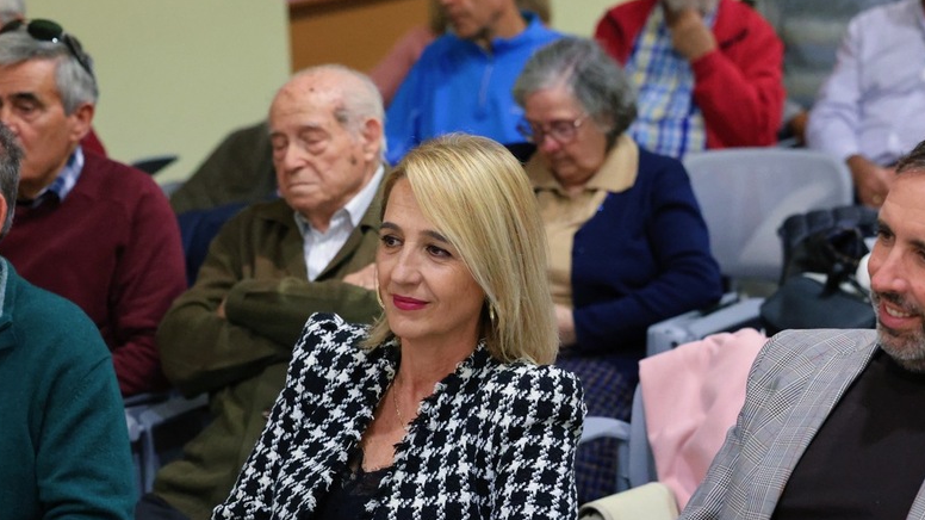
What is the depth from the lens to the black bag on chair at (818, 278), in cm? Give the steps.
Edge pixels: (820, 209), (819, 329)
Real size across the view ≈ 25.9 cm
Apparent size = sqrt((820 - 819)^2 + (329 - 209)^2) = 120 px
Focal length ≈ 1500 px
Distance from the camera = focal length * real size / apparent size = 1500 * 25.9 / 120 = 323.8 cm
